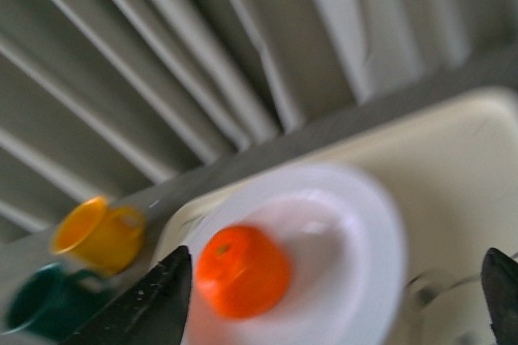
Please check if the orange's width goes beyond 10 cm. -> no
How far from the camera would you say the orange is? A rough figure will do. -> About 30 cm.
